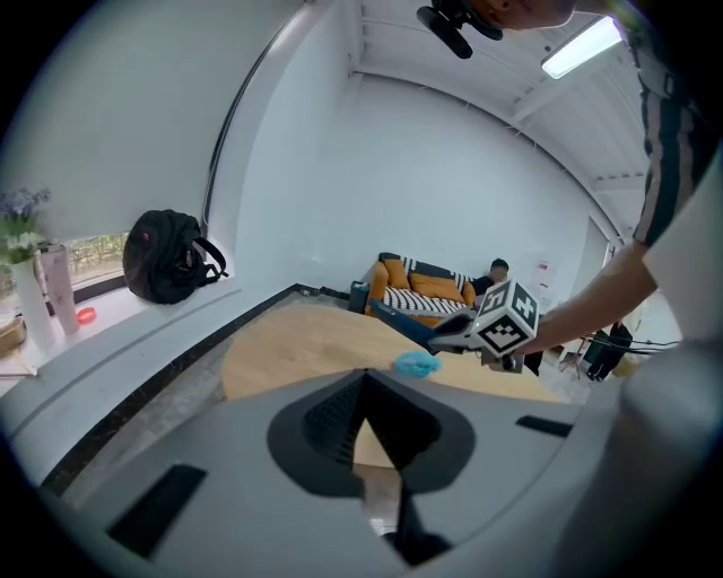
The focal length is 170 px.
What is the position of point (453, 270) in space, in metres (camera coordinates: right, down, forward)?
(1.012, -0.225, 1.754)

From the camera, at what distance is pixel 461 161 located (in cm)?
141.1

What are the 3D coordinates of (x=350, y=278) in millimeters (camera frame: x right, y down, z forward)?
(-126, -134, 1840)

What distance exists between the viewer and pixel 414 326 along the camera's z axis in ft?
1.10

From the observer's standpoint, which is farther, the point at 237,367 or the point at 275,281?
the point at 275,281

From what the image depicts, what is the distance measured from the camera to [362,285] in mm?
1616

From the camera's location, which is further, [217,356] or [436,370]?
[217,356]

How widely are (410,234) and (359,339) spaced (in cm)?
147.2

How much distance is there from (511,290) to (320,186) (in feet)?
6.05

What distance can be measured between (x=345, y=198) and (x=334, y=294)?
1030 millimetres

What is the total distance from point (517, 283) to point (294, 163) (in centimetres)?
143.9

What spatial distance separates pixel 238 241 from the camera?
794 millimetres

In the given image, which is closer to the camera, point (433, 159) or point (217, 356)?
point (217, 356)

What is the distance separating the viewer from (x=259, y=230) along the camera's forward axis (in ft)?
3.10

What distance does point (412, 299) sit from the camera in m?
1.29

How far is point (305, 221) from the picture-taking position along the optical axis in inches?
61.50

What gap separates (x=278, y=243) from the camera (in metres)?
1.21

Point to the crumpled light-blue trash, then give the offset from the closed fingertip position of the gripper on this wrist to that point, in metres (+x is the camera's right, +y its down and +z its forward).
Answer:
[418, 365], offset (0.133, 0.134, 0.286)
